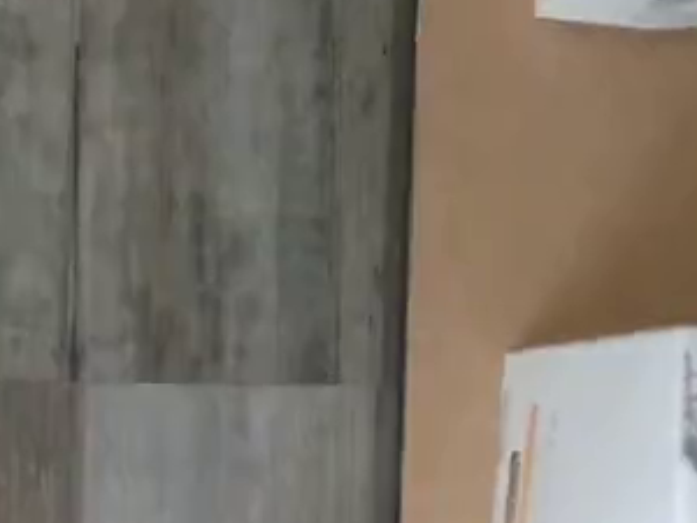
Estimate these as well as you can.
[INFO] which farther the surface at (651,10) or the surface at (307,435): The surface at (307,435)
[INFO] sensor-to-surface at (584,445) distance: 25.7 cm
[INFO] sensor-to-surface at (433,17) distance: 38.8 cm
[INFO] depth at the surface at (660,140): 38.5 cm
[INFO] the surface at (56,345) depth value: 44.7 cm
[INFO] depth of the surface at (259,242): 45.3 cm
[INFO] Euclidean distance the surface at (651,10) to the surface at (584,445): 15.0 cm
